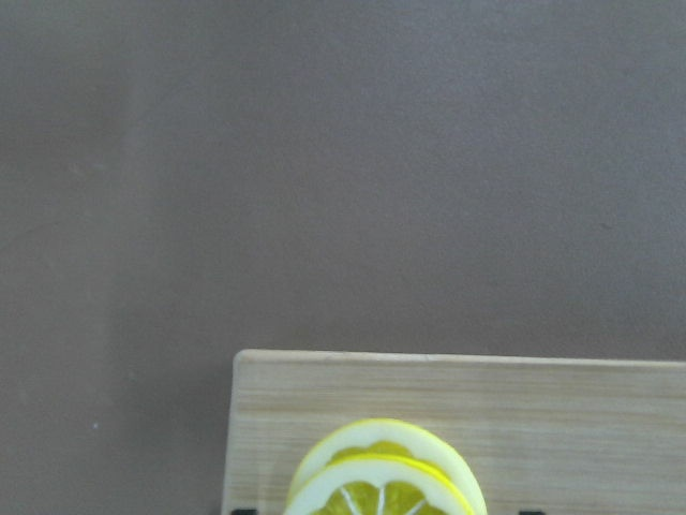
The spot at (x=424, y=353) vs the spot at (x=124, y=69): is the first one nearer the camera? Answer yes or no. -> yes
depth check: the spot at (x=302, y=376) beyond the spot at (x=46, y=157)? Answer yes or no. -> no
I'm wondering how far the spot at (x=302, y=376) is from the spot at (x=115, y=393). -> ~0.075 m
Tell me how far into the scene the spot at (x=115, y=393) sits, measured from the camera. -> ~0.186 m
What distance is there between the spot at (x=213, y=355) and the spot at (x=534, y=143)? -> ~0.147 m
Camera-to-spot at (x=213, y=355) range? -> ~0.186 m
